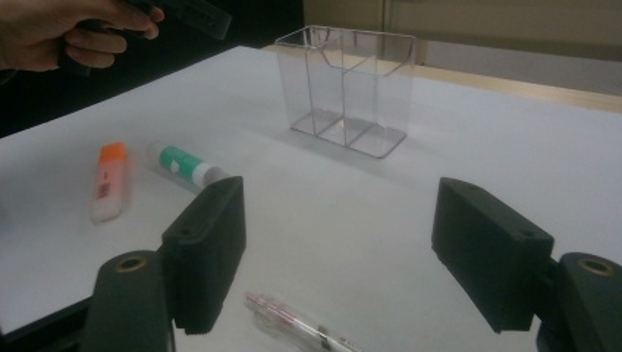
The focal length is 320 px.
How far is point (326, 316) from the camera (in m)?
0.20
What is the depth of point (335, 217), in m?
0.26
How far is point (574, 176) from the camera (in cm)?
27.1
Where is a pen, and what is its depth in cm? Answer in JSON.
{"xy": [277, 317], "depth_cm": 19.6}
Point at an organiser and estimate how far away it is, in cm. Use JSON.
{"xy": [352, 84], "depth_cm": 28.4}
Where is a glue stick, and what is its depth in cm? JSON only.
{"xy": [182, 165], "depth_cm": 30.3}
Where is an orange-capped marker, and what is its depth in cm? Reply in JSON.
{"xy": [106, 206], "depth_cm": 28.2}
